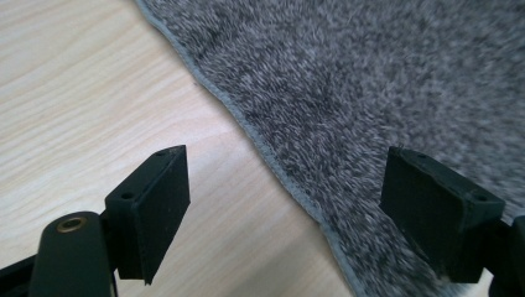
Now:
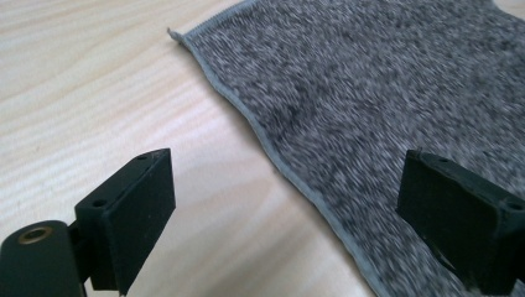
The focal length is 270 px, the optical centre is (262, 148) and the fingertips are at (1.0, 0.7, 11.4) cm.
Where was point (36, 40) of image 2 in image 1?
[38, 28]
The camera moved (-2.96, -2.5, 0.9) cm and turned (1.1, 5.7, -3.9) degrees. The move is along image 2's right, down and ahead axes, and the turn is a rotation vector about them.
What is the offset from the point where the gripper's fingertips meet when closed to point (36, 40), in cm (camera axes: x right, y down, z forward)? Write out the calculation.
Same point in image 1: (38, 28)
Lens distortion: small
Without the rotation = (38, 28) rotated by (-1.1, -5.7, 3.9) degrees = (1, 6)
Disparity in x = 1 - 36 = -35 px
Pixels from centre = 1 - 262 = -261 px
Depth = (focal length * move right - pixels from centre * move ahead) / disparity = (270 * (-2.96) - (-261) * 0.9) / (-35) = (-799.2 - (-234.9)) / (-35) = -564.3 / (-35) = 16.1 cm
Right of the camera: about -13.6 cm
Down from the camera: about -6.6 cm
From the fingertips = (right, down, depth) - fingertips = (-13.6, -6.6, 16.1) - (1.0, 0.7, 11.4) = (-14.6, -7.3, 4.7) cm
Between the fingers? no
